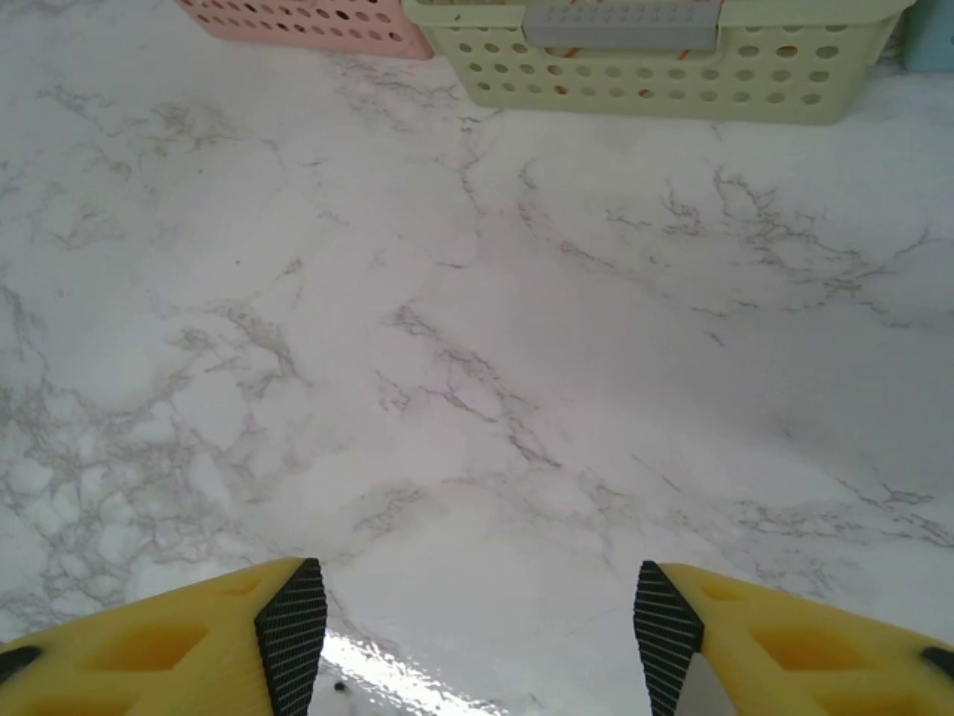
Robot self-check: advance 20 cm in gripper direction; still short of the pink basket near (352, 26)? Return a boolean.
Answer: true
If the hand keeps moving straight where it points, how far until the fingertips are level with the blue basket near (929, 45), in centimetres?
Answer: 22.1 cm
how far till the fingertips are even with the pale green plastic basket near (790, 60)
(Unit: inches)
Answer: 7.9 in
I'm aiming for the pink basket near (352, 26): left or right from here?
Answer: left
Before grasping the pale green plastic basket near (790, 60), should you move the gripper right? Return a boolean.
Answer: true
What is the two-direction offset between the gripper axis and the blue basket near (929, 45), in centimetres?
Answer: right by 19.4 cm / up by 8.5 cm
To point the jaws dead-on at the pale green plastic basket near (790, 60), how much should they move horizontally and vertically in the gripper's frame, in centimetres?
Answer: right by 12.6 cm / up by 8.0 cm
